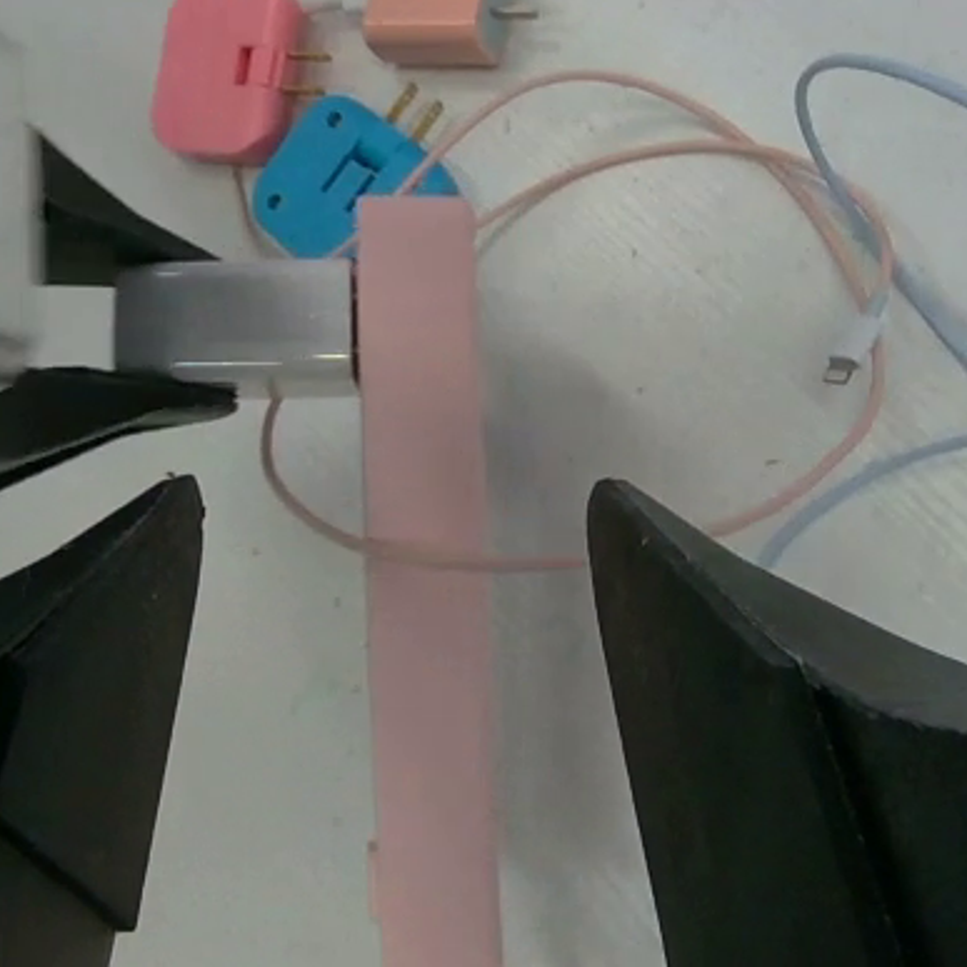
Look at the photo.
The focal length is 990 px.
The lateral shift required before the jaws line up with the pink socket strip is 0.9 cm right.
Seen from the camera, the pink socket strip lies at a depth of 21.5 cm.
